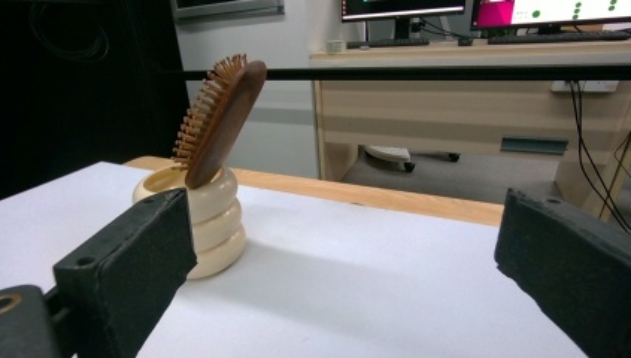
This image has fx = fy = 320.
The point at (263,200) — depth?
Relative to the camera, the point at (263,200) sits at a depth of 48.2 cm.

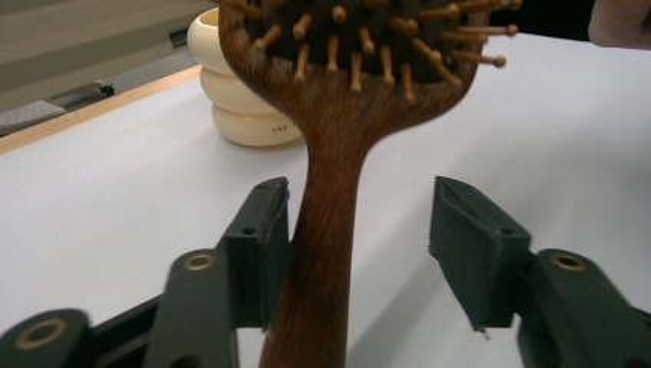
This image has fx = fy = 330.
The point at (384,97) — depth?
Relative to the camera, the point at (384,97) sits at a depth of 10.5 cm.

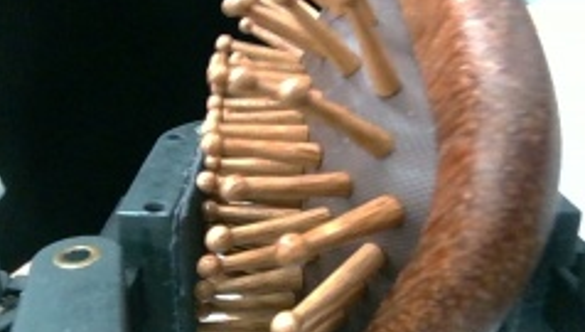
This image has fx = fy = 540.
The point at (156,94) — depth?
Relative to the camera, the point at (156,94) sits at a depth of 129.4 cm.

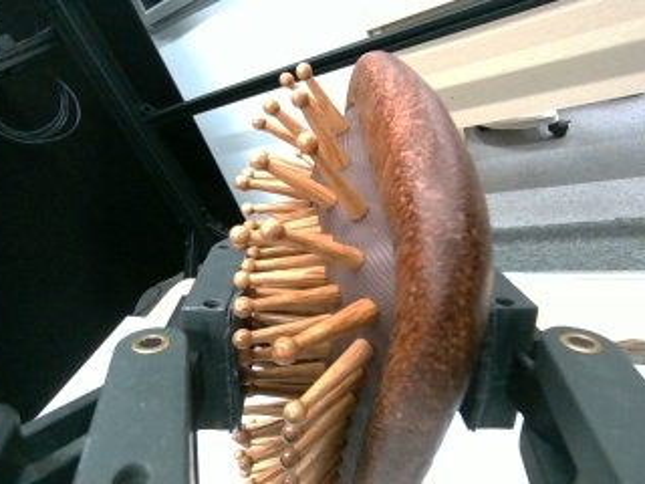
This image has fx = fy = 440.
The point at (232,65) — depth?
Relative to the camera, the point at (232,65) sits at a depth of 139.1 cm.

